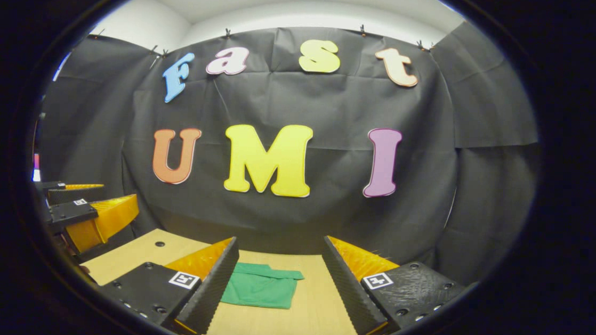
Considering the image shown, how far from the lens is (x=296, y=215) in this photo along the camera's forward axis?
66.0 centimetres

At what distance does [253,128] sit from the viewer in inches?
26.38

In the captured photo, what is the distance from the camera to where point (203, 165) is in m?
0.658

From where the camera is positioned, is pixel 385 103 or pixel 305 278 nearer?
pixel 305 278

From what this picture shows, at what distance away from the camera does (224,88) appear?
66.2 cm

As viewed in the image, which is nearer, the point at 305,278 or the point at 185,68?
the point at 305,278

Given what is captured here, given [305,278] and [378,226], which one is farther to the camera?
[378,226]

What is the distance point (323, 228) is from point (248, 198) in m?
0.343

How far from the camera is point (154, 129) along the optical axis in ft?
2.156

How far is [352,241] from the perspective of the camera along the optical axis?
2.292 feet

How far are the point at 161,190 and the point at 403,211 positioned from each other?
3.847ft

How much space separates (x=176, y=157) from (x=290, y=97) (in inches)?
24.10

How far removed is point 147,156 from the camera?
64.5 centimetres

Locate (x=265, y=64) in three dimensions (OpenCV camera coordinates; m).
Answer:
(-0.147, -0.569, 0.681)

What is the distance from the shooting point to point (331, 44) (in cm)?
68.3

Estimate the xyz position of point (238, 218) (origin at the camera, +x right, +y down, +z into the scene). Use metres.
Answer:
(-0.245, 0.246, 0.658)

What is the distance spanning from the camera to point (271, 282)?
1.604ft

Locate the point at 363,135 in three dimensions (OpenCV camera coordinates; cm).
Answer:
(27.4, -14.7, 65.8)

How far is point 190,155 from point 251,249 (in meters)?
0.570

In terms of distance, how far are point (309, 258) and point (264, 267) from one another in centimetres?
22.5

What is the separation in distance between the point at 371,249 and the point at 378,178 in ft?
1.310
